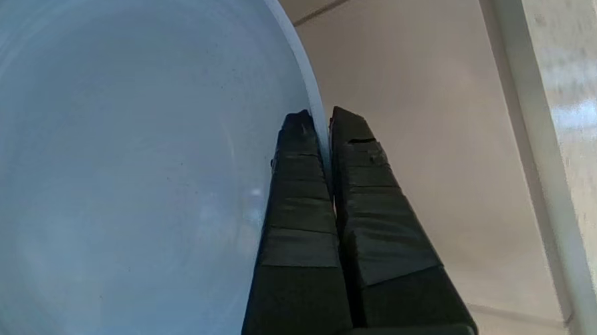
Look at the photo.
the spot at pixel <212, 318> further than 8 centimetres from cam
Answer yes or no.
yes
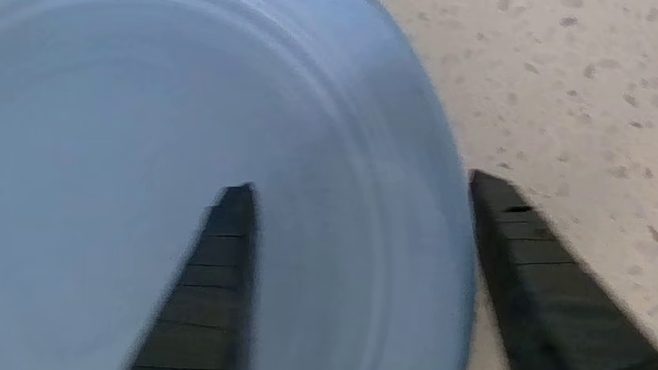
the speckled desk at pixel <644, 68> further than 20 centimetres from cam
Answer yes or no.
no
